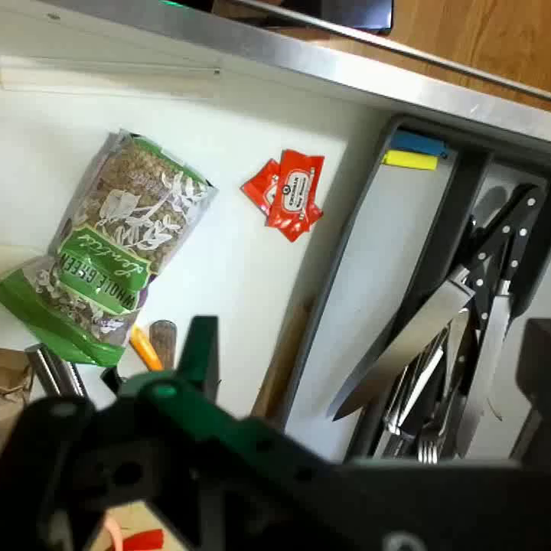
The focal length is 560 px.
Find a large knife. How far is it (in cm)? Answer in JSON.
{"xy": [373, 376], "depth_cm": 61.5}
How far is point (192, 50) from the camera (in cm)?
45.2
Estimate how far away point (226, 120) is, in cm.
52.3
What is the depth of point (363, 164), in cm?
55.4
